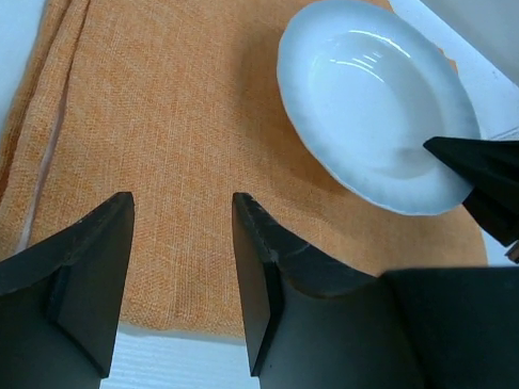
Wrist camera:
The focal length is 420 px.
**Question:** Would nudging the camera leftward bring the white plate at [368, 91] closer to the middle of the view?
**Answer:** no

**Question:** If the white plate at [368, 91] were shoved to the left across the picture, would it head toward the edge or the middle?
**Answer:** the middle

